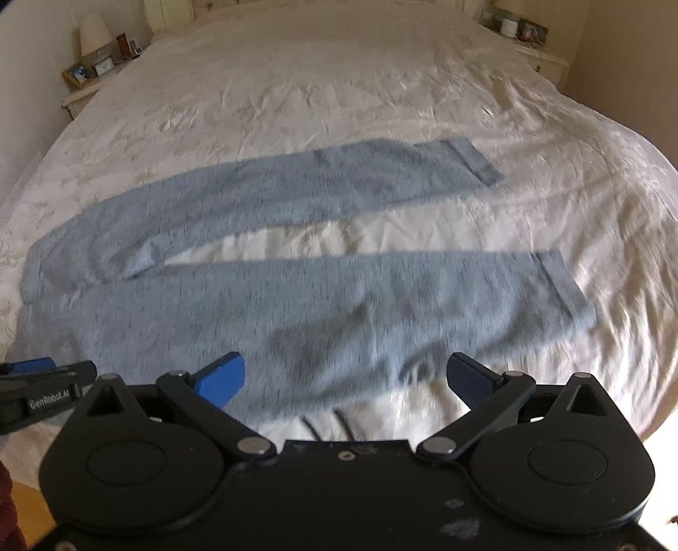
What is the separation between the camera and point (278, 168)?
50.0cm

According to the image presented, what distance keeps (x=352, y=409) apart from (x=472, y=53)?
122.4cm

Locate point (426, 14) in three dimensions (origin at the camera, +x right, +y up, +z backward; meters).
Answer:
(0.389, 1.304, -1.130)

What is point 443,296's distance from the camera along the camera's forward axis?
0.364 meters

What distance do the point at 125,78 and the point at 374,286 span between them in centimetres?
139.1

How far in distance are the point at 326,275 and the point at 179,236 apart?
0.240 meters

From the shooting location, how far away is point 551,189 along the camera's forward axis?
1.527 feet

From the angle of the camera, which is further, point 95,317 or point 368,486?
point 95,317

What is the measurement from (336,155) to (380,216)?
6.29 inches

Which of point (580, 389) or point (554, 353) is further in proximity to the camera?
point (554, 353)

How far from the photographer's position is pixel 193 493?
0.124 ft

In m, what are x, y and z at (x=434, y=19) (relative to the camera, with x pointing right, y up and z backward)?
(0.417, 1.243, -1.103)

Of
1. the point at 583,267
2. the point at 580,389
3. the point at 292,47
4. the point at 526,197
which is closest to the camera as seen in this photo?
the point at 580,389

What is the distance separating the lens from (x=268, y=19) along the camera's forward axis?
3.568 feet

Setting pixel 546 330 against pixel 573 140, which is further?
pixel 573 140

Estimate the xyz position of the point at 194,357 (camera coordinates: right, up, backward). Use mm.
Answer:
(-175, -94, -318)

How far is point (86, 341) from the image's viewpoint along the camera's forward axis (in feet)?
0.994

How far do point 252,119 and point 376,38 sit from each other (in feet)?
2.364

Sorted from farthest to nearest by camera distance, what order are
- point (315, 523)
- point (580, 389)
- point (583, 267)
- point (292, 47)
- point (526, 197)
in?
1. point (292, 47)
2. point (526, 197)
3. point (583, 267)
4. point (580, 389)
5. point (315, 523)

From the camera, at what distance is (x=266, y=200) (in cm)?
46.0

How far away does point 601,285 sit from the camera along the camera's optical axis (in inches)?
14.23

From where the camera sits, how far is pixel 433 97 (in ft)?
2.159

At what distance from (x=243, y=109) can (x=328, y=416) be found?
2.190 ft
